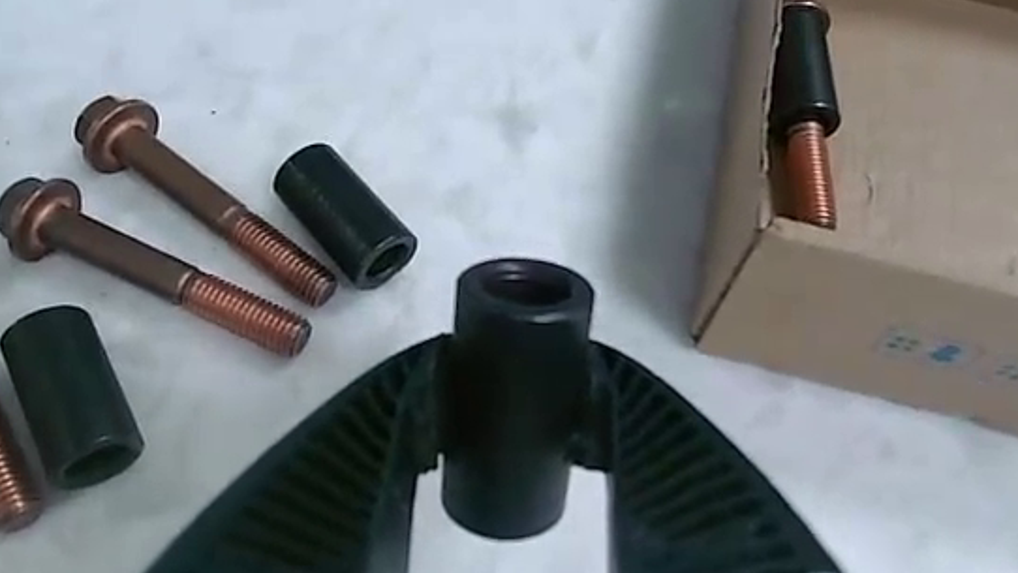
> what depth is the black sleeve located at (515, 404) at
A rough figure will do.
I'd say 11 cm.
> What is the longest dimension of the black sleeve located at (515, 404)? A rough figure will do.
Approximately 4 cm.
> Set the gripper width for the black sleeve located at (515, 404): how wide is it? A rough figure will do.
2 cm or so.
